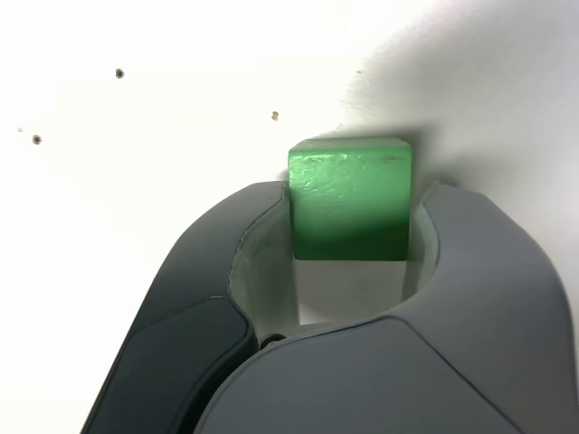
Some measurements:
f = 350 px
Work out how far the surface at (359, 38) is from the camera's viewpoint. Answer in millimeters. A rough figure will do.
=> 137mm
Not the pixel distance, the real one: how far is the surface at (359, 38) from the surface at (56, 193), in millimeters? A rough figure will do.
=> 165mm
Can you tell how far the surface at (227, 316) is from the camera, in millimeters? A rough figure will do.
=> 70mm
Any idea how far the surface at (364, 306) is from the surface at (129, 280), in millimeters? A rough figure will do.
=> 125mm
Order the surface at (361, 249) and the surface at (139, 379) by distance to the camera: which is closest?
=> The surface at (139, 379)
What's the distance between the surface at (361, 249) and the surface at (227, 316), in millimeters? A rough figure will do.
=> 57mm
Estimate how far from the lens the surface at (56, 193) is. Answer in millimeters. A rough figure will do.
=> 182mm
Give me the range from the camera to the surface at (129, 280). Answer in millimeters. A rough figure will do.
=> 191mm
